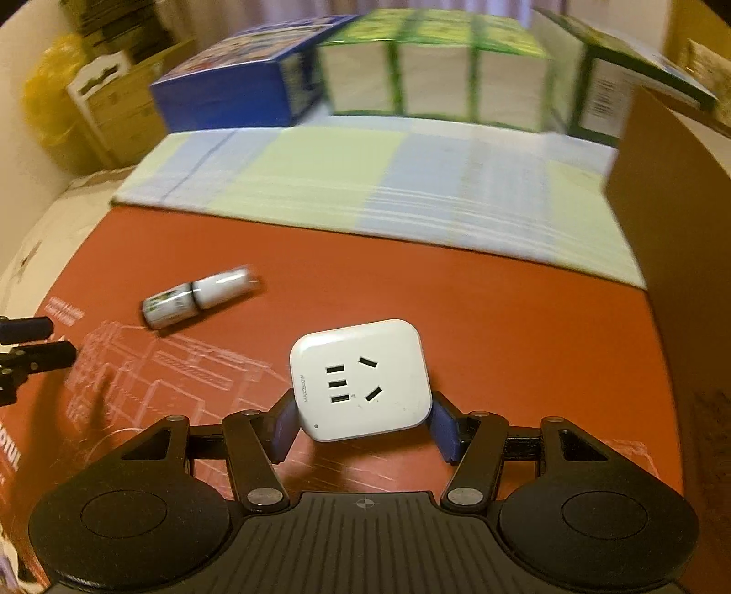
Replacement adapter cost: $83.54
Input: How far from the camera would you say the white plug adapter at (361, 379) is? A rough figure will do.
Output: 123 millimetres
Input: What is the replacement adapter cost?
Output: The replacement adapter costs $83.54.
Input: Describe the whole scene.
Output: A black gripper holds a rounded white object with dark slots over a reddish-orange surface, where a small cylindrical item also lies. Behind it is a pale checked cloth with a blue box and some green and white boxes on it. A brown box stands along the right side.
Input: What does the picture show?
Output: A black gripper holds a white plug adapter with slotted openings above a reddish-orange surface, with boxes in the background.
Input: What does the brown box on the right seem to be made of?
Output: It seems to be made of cardboard.
